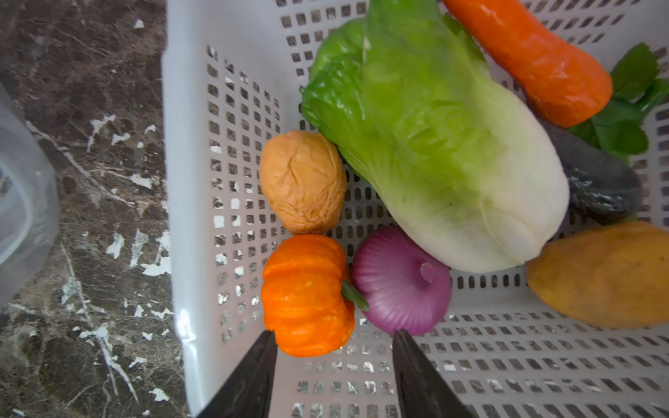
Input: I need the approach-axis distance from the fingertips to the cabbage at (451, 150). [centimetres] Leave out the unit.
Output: 4.6
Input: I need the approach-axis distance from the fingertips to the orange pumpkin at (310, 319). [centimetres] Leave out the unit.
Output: 3.2
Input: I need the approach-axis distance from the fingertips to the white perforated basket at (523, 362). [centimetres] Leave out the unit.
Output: 3.3
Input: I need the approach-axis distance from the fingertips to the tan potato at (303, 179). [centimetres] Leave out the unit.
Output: 7.1
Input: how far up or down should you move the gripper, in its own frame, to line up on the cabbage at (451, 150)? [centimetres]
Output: up by 6.1
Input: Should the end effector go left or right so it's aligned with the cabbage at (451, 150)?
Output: right
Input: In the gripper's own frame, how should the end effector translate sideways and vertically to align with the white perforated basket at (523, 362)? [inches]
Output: right by 5.0; down by 2.6
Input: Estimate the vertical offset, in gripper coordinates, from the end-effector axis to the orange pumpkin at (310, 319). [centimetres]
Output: down by 2.6
